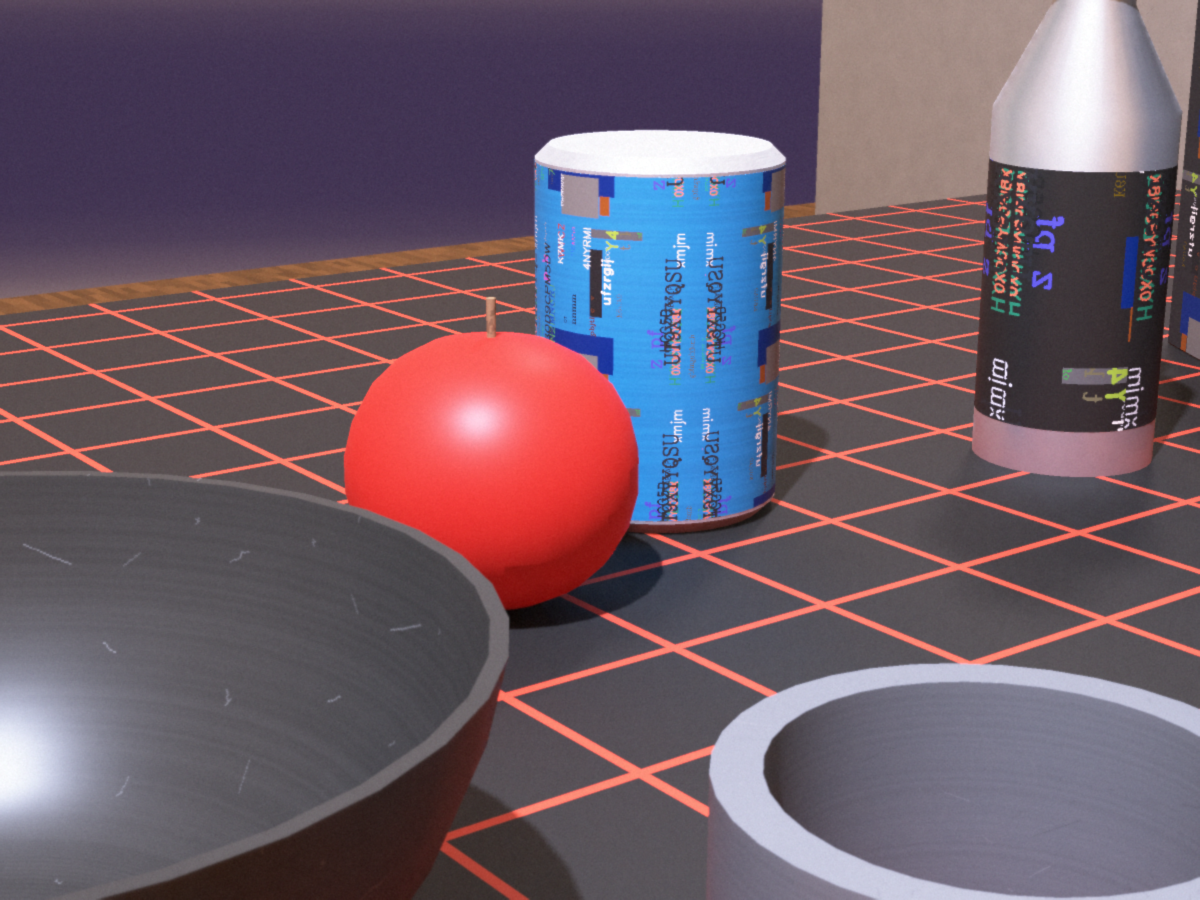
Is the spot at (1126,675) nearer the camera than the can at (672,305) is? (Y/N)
Y.
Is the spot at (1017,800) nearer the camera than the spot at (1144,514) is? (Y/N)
Y.
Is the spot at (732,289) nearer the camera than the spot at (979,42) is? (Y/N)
Y.
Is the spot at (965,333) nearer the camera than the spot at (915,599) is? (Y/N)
N.
